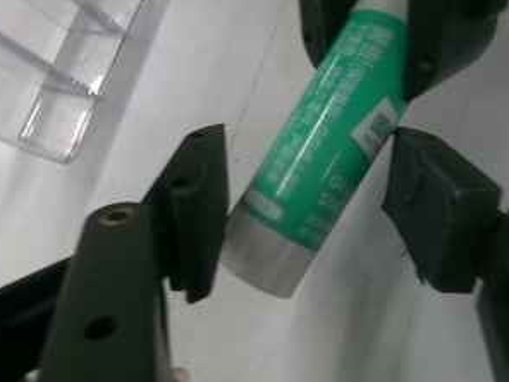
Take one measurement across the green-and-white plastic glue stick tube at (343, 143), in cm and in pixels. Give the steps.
Physical size ≈ 2.1 cm
Edges: (292, 114), (372, 161)
Size in pixels = √((372 - 292)² + (161 - 114)²) = 93 px
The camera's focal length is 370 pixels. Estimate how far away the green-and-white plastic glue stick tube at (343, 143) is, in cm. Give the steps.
Depth = focal length × physical size / size in pixels = 370 × 2.1 / 93 = 8.4 cm
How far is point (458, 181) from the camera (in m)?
0.064
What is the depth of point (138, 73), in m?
0.208
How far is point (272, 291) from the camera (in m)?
0.082
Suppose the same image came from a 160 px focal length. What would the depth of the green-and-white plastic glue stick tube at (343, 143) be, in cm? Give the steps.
Depth = focal length × physical size / size in pixels = 160 × 2.1 / 93 = 3.6 cm
